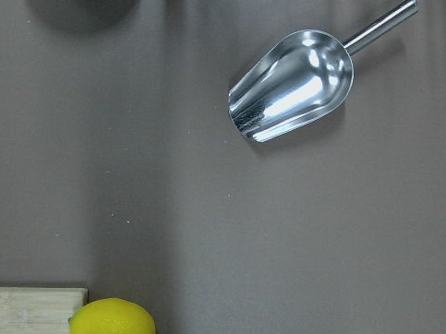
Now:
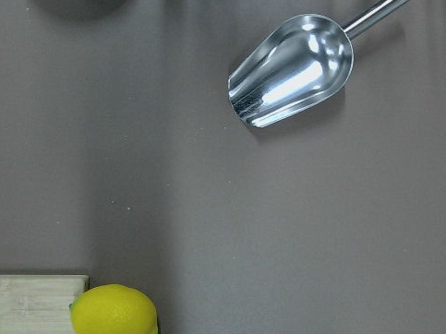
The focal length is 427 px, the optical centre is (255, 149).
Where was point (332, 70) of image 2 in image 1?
[333, 85]
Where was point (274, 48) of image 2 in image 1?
[275, 63]
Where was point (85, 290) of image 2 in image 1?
[84, 303]
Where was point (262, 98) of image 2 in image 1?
[263, 112]
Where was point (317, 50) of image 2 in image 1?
[317, 65]
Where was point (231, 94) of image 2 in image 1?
[231, 108]
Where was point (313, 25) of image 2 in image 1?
[313, 40]
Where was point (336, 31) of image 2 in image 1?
[336, 47]
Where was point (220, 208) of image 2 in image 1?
[219, 222]
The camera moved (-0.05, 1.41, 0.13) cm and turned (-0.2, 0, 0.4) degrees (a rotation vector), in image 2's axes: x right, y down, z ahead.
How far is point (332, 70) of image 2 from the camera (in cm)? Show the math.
Match in image 1: (333, 85)
Lens distortion: small
With the camera's turn undone = (333, 85) rotated by (0.2, 0, -0.4) degrees = (333, 83)
Shift in y = 83 - 70 = 13 px
Pixels from centre = 83 - 149 = -66 px
Depth = (focal length * move down - pixels from centre * move ahead) / shift = (427 * 1.41 - (-66) * 0.13) / 13 = (602.07 - (-8.58)) / 13 = 610.65 / 13 = 47.0 cm
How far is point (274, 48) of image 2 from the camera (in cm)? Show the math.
Match in image 1: (275, 63)
Lens distortion: small
With the camera's turn undone = (275, 63) rotated by (0.2, 0, -0.4) degrees = (274, 61)
Shift in y = 61 - 48 = 13 px
Pixels from centre = 61 - 149 = -88 px
Depth = (focal length * move down - pixels from centre * move ahead) / shift = (427 * 1.41 - (-88) * 0.13) / 13 = (602.07 - (-11.44)) / 13 = 613.51 / 13 = 47.2 cm
